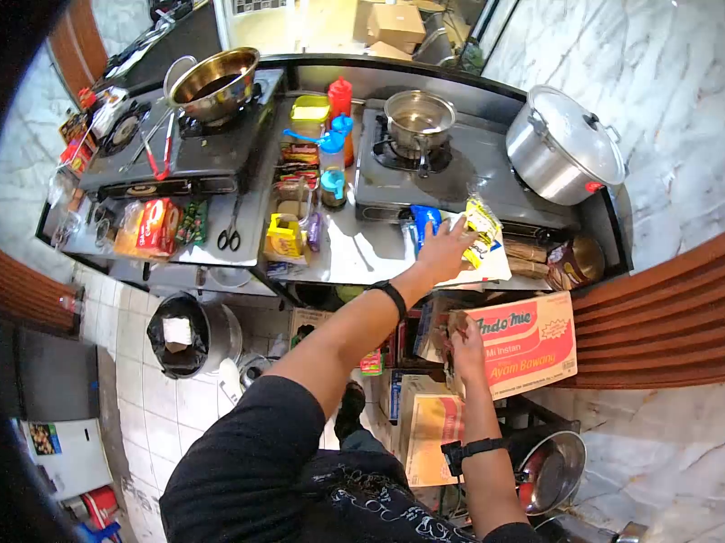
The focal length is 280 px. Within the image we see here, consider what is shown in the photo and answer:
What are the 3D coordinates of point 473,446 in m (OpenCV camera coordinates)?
(0.180, 0.313, 0.389)

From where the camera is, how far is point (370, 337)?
36.5cm

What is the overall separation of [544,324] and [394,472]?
531 millimetres

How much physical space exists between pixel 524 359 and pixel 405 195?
508 millimetres

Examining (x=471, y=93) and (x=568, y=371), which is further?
(x=471, y=93)

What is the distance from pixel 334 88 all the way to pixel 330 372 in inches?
26.70

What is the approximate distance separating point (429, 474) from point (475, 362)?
1.688 ft

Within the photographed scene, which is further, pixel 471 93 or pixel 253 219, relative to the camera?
pixel 471 93

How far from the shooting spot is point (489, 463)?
34.4 cm

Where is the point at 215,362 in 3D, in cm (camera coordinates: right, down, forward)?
(-68.0, 40.6, 108.7)

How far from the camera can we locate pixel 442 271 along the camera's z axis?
494 mm

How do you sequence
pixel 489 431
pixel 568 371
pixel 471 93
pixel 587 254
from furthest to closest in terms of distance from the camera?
pixel 471 93 → pixel 587 254 → pixel 568 371 → pixel 489 431

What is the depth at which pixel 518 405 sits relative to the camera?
1.058m

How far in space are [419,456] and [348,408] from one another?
533mm

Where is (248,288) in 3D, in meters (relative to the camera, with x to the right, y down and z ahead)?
(-0.387, 0.057, 0.883)

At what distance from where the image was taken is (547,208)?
0.688 meters

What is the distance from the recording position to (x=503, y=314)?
602mm

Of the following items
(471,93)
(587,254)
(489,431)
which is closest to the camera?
(489,431)

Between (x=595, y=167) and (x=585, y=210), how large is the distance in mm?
239

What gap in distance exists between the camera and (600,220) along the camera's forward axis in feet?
1.979

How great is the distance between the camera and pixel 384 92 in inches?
29.93

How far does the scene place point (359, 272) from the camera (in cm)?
71.3
